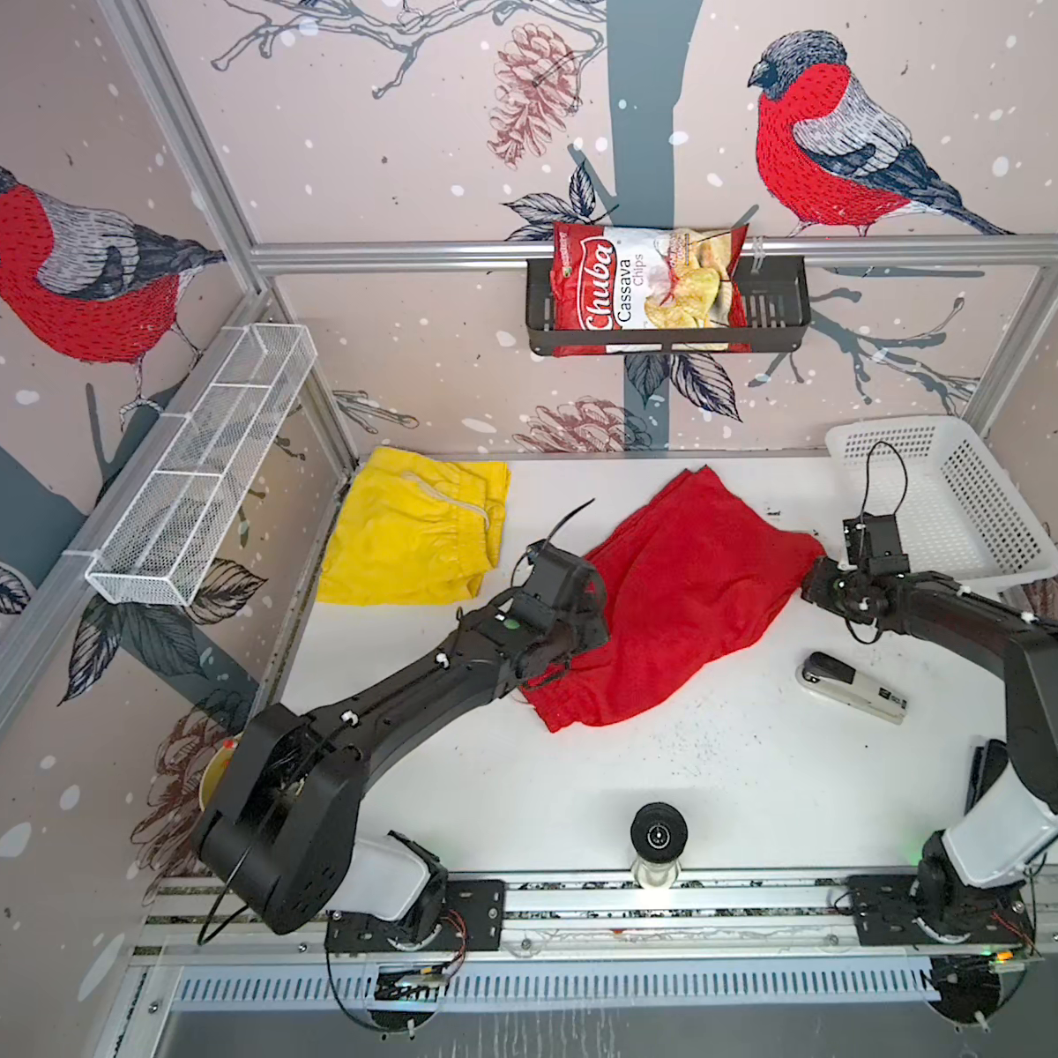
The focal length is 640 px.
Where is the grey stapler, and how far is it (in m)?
(820, 673), 0.897 m
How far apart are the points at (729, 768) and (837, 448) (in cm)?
57.7
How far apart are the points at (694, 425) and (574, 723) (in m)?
0.627
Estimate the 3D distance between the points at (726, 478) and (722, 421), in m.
0.112
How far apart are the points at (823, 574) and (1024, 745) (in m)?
0.403
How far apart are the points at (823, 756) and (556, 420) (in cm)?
74.7
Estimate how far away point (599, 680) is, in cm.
90.6
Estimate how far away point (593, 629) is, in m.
0.786
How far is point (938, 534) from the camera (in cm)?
111.9
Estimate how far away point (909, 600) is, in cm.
68.2
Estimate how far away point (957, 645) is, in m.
0.616
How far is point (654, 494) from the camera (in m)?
1.176
